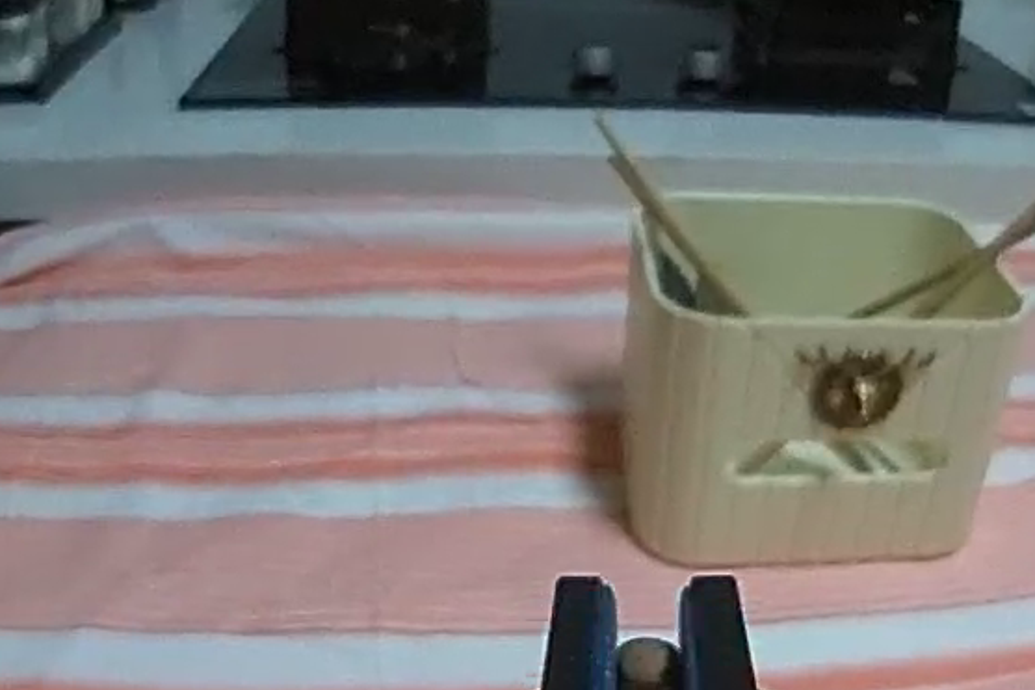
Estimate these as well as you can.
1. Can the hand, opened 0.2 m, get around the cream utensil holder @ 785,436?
Yes
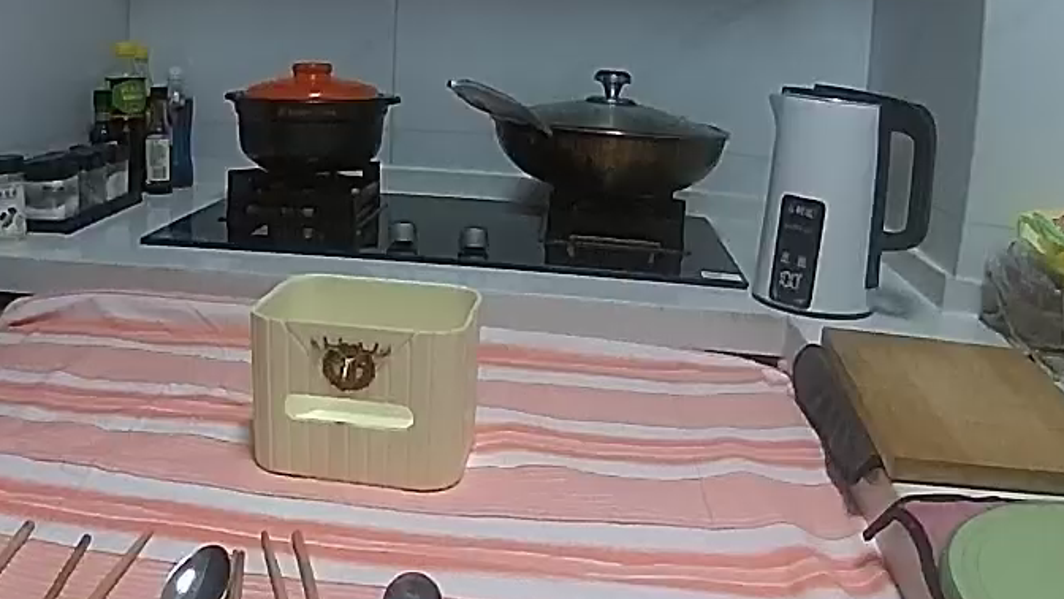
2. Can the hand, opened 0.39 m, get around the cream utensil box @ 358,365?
Yes
